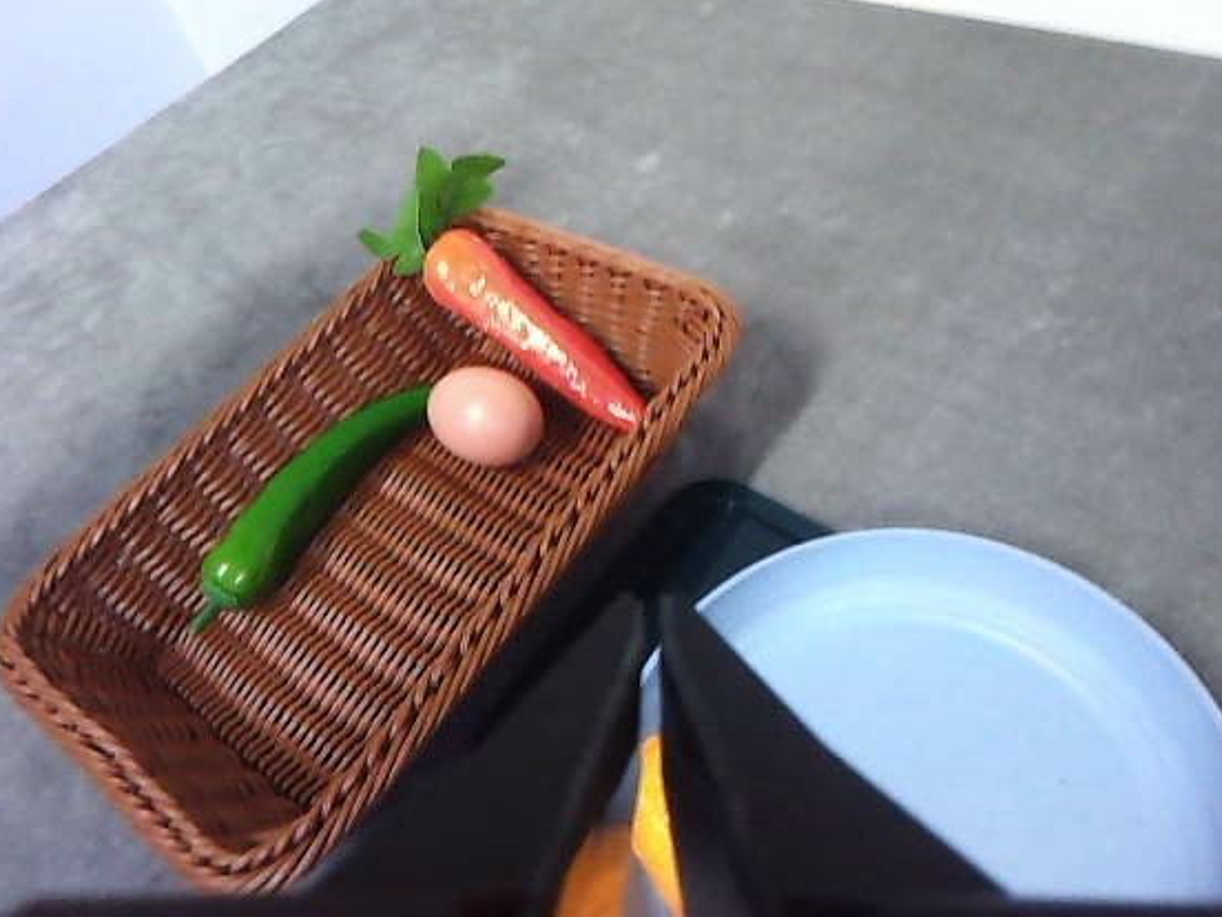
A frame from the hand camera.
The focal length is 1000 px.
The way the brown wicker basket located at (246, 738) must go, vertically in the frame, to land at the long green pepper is up.
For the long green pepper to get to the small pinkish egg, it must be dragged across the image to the right.
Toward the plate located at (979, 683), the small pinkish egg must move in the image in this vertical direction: down.
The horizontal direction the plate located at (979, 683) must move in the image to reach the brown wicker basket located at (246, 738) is left.
